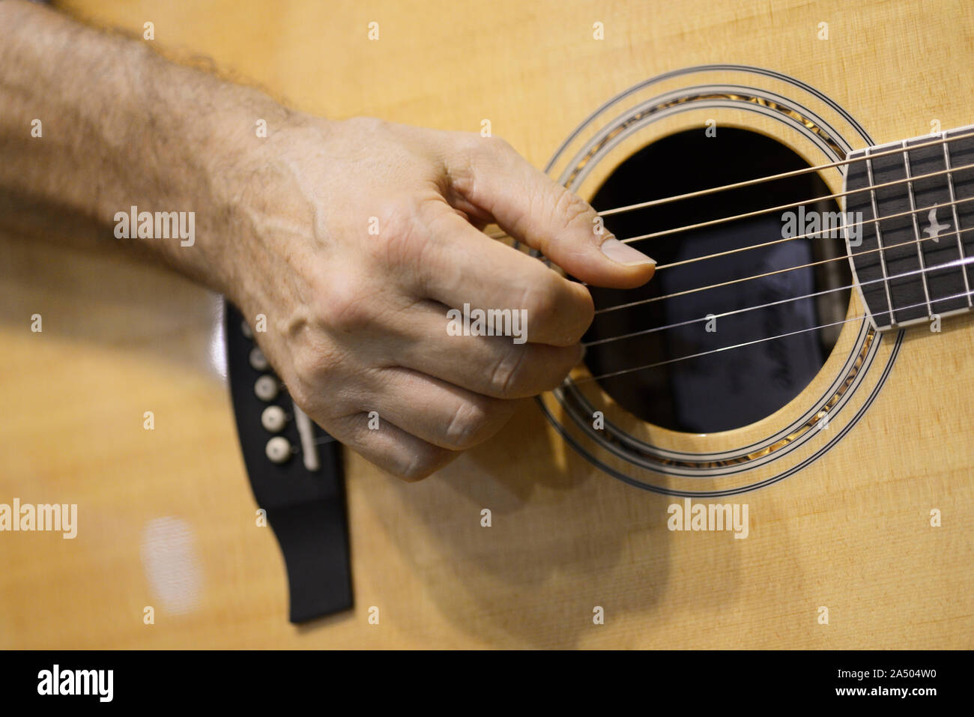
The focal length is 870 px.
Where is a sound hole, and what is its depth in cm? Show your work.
Pixel: (718, 364)
Opposite edges: (700, 431), (736, 130)
Size in pixels = √((736 - 700)² + (431 - 130)²) = 303 px
Physical size ≈ 10.0 cm
Depth = focal length · physical size / size in pixels = 870 · 10.0 / 303 = 28.7 cm
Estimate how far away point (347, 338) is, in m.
0.23
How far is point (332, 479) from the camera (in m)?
0.27
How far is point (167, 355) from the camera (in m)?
0.29
